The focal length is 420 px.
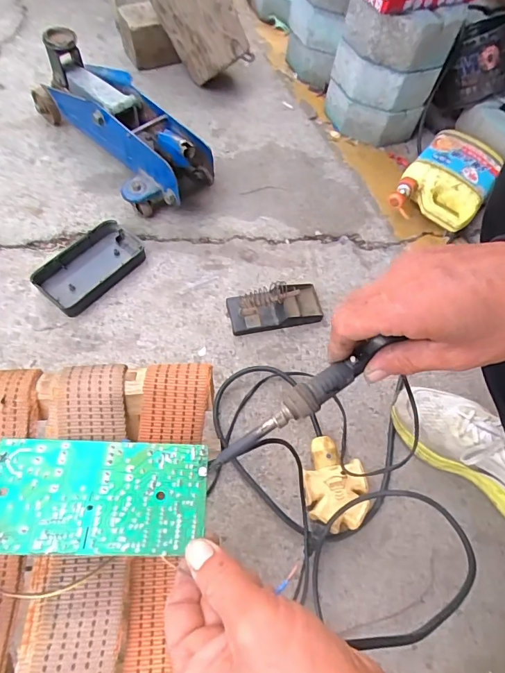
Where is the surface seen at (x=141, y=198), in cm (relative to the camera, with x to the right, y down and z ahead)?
(-18.4, -22.9, 69.5)

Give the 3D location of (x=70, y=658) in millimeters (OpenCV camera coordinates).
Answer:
(-108, 190, 248)

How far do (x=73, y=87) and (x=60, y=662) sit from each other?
32.20 inches

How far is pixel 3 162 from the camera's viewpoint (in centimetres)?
77.2

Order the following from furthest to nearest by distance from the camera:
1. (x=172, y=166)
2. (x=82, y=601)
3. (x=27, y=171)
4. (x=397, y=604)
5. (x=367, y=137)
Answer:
(x=367, y=137) > (x=27, y=171) > (x=172, y=166) > (x=397, y=604) > (x=82, y=601)

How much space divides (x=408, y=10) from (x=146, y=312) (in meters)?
0.651

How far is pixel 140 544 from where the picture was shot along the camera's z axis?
246 millimetres

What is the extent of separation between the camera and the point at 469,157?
0.770m

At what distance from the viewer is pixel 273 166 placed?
0.820 m

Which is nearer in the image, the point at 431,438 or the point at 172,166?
the point at 431,438

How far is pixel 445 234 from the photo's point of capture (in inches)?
30.48

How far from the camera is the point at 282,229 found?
0.755 metres

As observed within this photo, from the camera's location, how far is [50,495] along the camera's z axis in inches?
10.13

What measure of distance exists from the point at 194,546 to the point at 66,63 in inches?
32.90

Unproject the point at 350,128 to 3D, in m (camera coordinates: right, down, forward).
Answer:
(0.202, -0.428, 0.863)

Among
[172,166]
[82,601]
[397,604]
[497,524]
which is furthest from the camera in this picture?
[172,166]

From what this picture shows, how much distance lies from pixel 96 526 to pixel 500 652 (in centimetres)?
52.8

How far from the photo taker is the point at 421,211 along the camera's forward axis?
0.768 m

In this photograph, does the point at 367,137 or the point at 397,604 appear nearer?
the point at 397,604

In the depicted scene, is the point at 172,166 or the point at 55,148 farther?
the point at 55,148

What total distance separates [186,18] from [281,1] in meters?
0.374

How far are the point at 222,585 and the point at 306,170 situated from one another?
772 millimetres

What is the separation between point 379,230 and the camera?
2.547 ft
